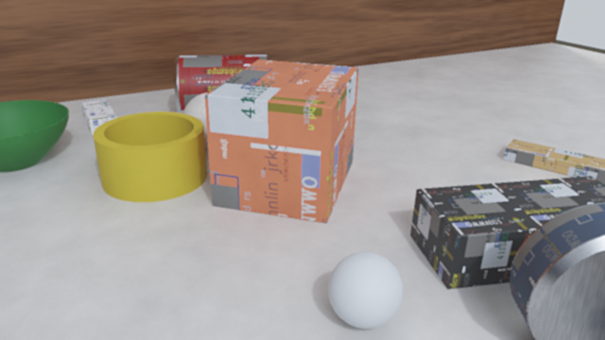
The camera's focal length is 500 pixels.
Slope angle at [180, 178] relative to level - 90 deg
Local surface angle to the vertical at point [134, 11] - 0 deg
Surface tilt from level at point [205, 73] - 48 deg
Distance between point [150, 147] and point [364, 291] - 22 cm
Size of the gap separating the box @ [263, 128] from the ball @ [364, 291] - 9 cm
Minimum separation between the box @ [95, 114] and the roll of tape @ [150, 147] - 9 cm
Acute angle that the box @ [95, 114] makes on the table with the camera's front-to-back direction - 29 deg
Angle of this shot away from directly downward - 64 deg
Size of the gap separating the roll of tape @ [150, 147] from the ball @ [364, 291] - 18 cm
